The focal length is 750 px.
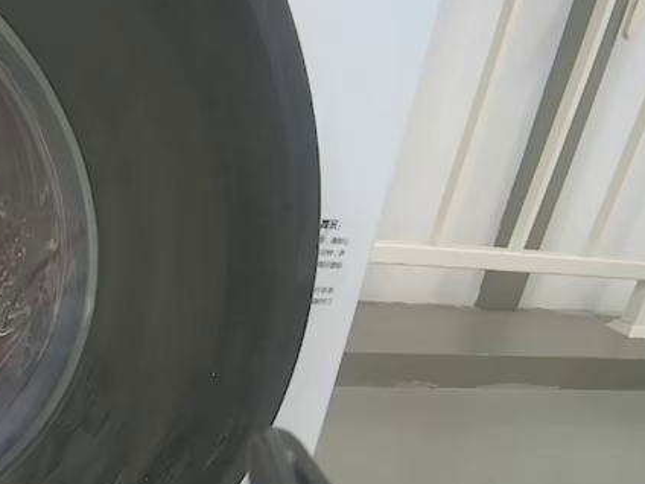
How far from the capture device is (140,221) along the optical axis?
342 mm

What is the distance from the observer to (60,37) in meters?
0.303

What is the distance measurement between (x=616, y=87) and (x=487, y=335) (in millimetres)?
517

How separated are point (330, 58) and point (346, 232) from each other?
86 mm

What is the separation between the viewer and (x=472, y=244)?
178.3 centimetres

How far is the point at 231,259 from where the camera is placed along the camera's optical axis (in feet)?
1.129

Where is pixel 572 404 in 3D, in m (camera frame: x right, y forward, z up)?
(0.481, 1.618, -0.326)

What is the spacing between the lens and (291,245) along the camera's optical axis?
13.37 inches

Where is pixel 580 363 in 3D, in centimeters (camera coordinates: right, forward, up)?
(50.8, 168.6, -25.4)

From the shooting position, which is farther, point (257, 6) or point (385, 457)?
point (385, 457)

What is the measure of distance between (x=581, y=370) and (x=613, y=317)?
23.8cm

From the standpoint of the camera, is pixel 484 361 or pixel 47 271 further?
pixel 484 361

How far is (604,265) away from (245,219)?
1.475 metres

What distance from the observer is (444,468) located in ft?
4.159

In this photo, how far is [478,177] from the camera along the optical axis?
1.729 metres

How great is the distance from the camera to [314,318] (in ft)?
1.378

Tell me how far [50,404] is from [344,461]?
0.891m

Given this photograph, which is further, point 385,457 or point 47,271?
point 385,457

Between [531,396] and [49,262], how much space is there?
4.597 ft

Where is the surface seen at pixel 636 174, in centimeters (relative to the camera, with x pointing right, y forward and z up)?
(58.4, 169.6, 11.7)

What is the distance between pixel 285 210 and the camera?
0.335 metres
